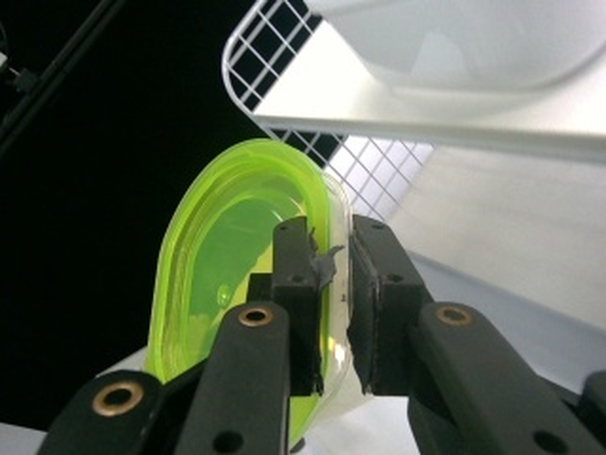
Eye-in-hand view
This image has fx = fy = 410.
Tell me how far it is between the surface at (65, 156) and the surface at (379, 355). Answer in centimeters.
Around 109.3 centimeters.
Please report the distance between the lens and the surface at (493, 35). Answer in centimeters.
Around 13.2 centimeters.
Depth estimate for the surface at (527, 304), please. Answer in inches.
Around 12.3 inches.
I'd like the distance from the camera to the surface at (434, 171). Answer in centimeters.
Around 43.4 centimeters.
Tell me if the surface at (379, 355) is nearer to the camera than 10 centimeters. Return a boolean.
True
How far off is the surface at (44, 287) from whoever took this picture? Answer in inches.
Around 40.9 inches.
